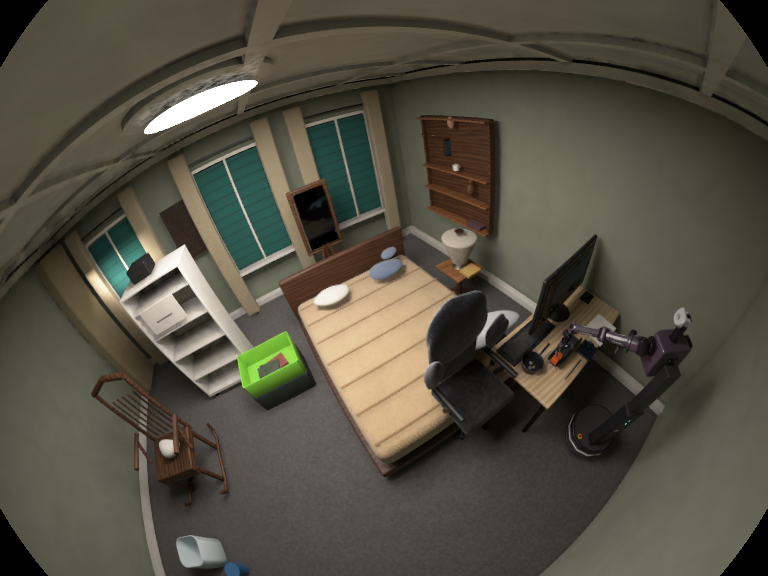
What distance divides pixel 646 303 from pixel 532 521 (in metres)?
2.260

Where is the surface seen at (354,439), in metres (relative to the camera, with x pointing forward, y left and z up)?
(2.379, 0.297, -1.525)

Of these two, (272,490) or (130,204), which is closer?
(272,490)

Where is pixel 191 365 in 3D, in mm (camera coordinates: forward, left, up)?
(2744, 2507, -1009)

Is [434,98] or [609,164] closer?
[609,164]

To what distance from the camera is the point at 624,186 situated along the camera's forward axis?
150.6 centimetres

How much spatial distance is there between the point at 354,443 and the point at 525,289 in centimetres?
284.8

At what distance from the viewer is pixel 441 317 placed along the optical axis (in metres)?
1.507

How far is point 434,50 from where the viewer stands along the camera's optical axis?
4.664 feet

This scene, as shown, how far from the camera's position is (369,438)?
1899mm

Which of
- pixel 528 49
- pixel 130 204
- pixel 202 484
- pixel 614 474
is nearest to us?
pixel 528 49

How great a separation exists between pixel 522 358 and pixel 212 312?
298.5 cm

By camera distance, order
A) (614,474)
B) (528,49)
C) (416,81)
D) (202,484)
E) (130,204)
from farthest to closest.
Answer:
(416,81), (130,204), (202,484), (614,474), (528,49)

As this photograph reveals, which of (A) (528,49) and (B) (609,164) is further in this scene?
(B) (609,164)

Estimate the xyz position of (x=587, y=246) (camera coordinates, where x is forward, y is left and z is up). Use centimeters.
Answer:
(184.4, -178.2, 36.3)

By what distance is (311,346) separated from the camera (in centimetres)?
313.1

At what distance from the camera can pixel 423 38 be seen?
110.3 centimetres

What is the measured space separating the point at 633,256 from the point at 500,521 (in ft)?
8.655

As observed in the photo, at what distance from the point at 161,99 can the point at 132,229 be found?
3.130 metres

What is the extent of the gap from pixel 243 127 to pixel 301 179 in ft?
3.995

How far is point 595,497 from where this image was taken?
1336mm

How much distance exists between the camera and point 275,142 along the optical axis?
125.70 inches

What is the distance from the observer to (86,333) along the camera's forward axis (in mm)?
2013
